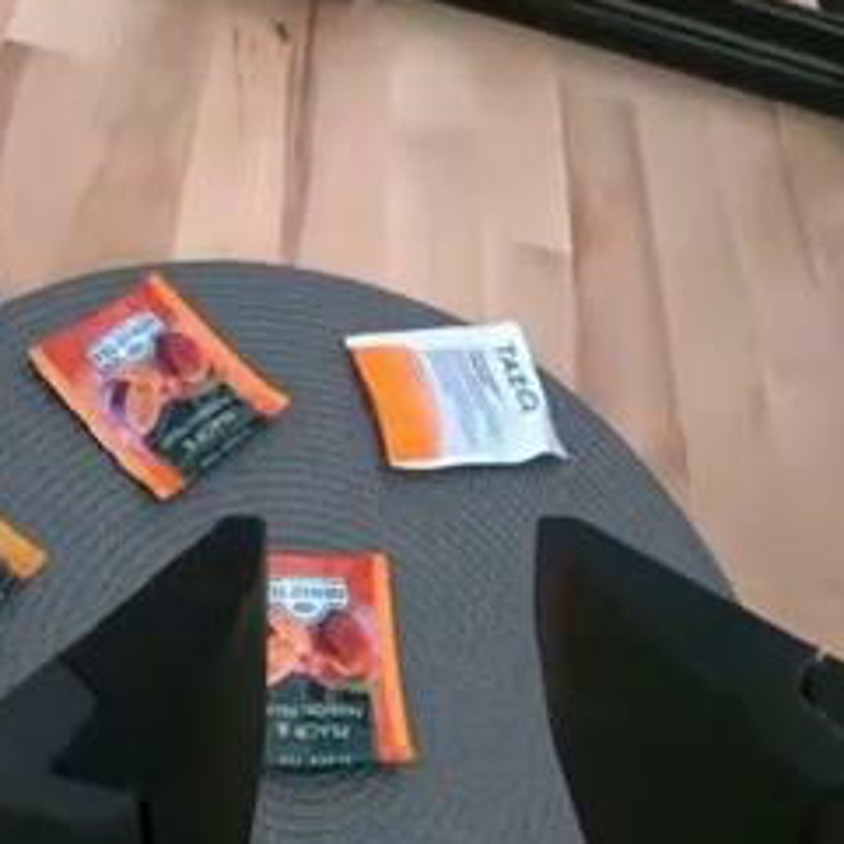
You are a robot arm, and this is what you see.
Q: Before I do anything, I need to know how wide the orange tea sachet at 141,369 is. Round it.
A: about 7cm
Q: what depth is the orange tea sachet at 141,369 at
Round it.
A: about 43cm
